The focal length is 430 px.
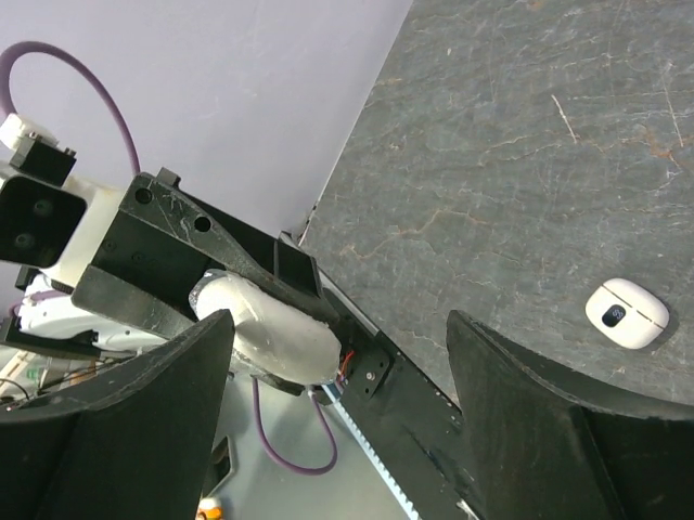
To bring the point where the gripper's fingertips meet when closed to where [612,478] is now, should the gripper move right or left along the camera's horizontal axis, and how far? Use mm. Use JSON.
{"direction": "right", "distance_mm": 39}

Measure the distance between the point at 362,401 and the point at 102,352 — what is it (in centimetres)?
33.4

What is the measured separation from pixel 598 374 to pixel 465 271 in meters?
0.171

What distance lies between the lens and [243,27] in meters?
0.658

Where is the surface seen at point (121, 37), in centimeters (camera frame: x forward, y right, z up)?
(59.1, -31.4, 31.5)

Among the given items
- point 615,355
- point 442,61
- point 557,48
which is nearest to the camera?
point 615,355

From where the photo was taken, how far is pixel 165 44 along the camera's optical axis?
2.030 feet

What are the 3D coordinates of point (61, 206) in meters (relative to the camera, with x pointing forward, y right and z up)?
(0.205, -0.139, 0.027)

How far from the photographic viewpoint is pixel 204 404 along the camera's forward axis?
0.116 m

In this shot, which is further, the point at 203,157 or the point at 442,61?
the point at 203,157

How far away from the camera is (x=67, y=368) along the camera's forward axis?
78.0 centimetres

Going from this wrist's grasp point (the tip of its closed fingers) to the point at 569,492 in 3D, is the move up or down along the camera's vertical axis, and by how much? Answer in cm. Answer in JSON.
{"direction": "down", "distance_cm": 1.7}

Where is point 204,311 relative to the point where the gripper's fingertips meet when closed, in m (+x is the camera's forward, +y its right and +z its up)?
(0.025, -0.056, 0.000)

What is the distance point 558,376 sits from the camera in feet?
0.286

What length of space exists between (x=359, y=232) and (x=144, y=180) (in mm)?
461

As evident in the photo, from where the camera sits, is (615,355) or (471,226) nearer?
(615,355)

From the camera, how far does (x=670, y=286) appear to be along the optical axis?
0.324 m

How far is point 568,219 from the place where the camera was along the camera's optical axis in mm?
400

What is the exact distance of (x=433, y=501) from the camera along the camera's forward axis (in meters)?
0.433

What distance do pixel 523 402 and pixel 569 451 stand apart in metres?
0.017

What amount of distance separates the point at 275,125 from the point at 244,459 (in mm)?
592

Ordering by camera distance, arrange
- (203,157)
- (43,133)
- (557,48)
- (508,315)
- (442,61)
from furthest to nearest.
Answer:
(203,157)
(442,61)
(557,48)
(508,315)
(43,133)

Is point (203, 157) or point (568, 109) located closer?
point (568, 109)

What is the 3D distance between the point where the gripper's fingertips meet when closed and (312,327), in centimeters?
1.5

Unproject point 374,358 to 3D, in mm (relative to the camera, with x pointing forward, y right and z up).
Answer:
(541, 38, -124)

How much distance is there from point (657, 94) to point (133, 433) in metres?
0.459

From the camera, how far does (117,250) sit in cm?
21.1
